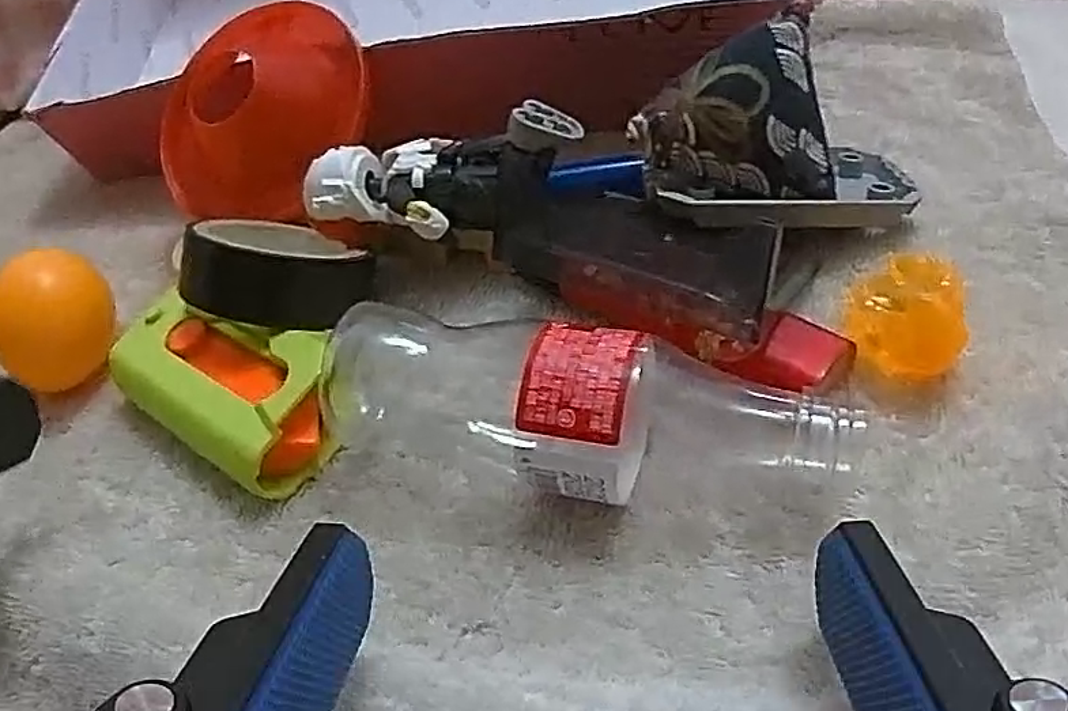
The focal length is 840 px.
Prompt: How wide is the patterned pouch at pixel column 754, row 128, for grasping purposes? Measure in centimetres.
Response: Approximately 4.3cm.

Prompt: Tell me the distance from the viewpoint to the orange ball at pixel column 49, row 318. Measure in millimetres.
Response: The depth is 184mm.

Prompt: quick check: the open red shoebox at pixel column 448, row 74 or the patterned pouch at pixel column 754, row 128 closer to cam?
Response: the patterned pouch

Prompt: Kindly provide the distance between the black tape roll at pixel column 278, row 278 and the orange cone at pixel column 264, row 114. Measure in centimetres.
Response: It's about 5.6cm.

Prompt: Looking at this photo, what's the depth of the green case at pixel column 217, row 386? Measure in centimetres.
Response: 17.0cm.

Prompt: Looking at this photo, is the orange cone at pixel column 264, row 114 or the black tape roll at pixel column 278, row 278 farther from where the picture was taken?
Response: The orange cone.

